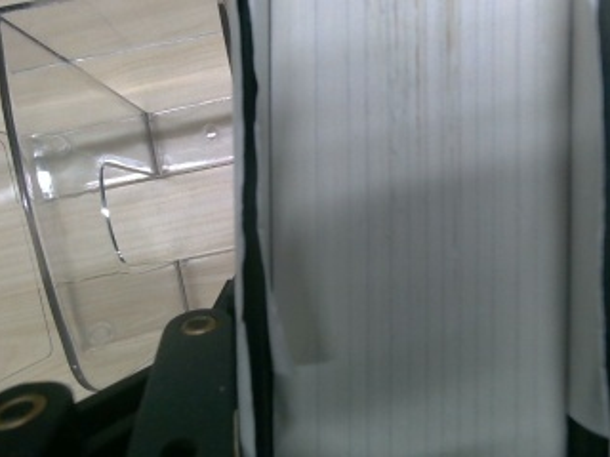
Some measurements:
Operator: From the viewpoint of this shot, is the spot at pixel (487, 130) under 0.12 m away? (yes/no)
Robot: Yes.
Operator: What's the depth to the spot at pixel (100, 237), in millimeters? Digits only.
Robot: 273
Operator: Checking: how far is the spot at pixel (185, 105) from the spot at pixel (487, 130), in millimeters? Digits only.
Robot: 240
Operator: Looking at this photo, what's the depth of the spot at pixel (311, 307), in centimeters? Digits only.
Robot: 6.7
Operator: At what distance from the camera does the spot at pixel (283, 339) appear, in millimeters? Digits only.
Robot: 68
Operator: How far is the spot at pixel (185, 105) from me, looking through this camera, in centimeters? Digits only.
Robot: 27.0
